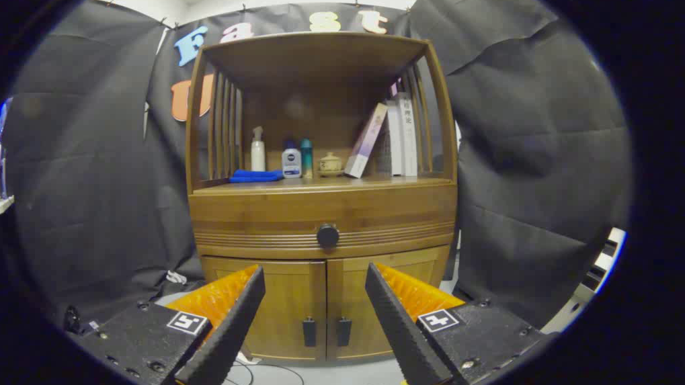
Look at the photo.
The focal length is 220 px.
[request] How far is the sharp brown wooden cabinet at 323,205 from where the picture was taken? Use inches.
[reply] 15.1 inches
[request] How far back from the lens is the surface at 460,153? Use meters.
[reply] 1.009 meters
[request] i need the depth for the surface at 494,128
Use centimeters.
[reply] 72.4 centimeters
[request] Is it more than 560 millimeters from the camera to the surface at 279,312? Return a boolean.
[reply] False
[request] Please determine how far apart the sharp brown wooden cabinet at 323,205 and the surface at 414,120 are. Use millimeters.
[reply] 387 millimeters
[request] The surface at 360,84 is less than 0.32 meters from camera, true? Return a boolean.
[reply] False
